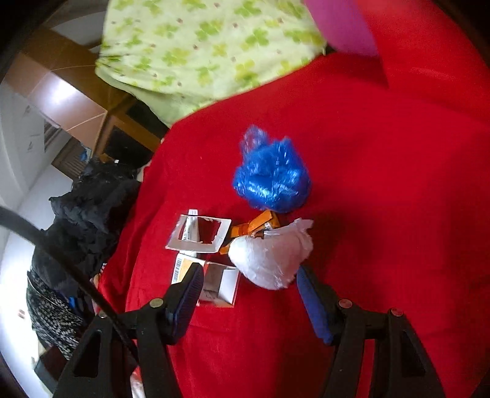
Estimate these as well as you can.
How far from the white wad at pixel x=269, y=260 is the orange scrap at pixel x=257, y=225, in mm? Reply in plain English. My estimate is 63 mm.
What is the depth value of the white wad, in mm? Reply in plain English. The camera is 138 mm from the white wad.
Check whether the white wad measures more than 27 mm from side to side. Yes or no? yes
